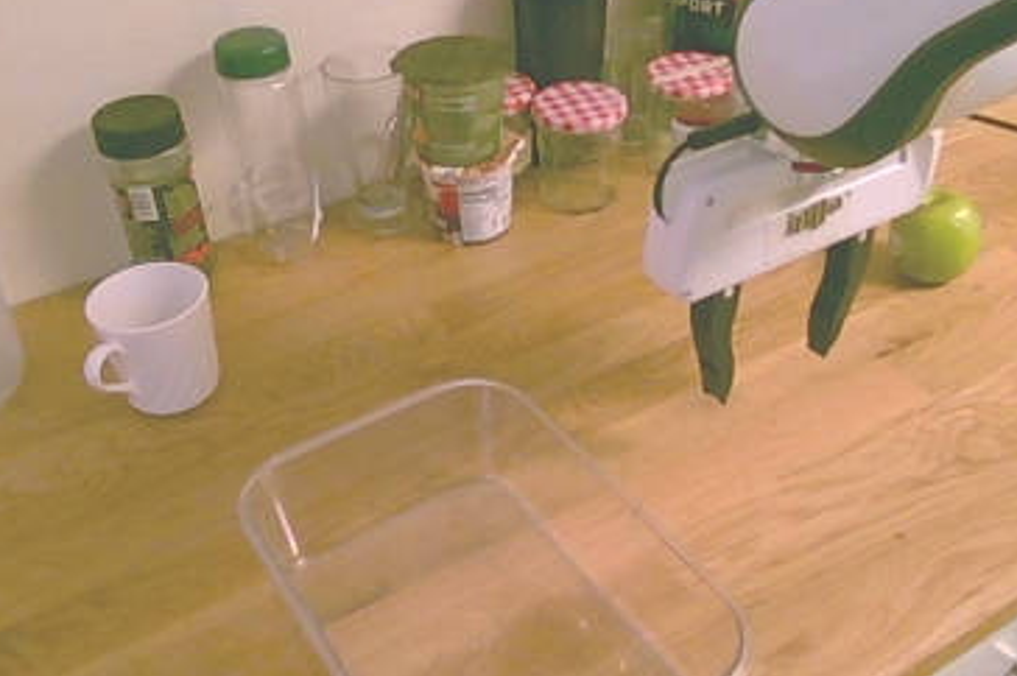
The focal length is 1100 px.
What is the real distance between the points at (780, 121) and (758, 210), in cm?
15.2
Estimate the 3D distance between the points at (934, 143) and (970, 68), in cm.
25.9
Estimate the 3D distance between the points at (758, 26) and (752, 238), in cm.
18.2
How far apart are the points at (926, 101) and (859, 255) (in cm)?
27.8
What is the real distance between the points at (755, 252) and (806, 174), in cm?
5.1
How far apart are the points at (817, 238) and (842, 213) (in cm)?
2.1
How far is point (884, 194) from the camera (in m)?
0.650
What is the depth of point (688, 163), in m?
0.571
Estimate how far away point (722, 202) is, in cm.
57.7
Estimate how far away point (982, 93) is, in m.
0.444
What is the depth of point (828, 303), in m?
0.701
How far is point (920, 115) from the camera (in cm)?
41.7
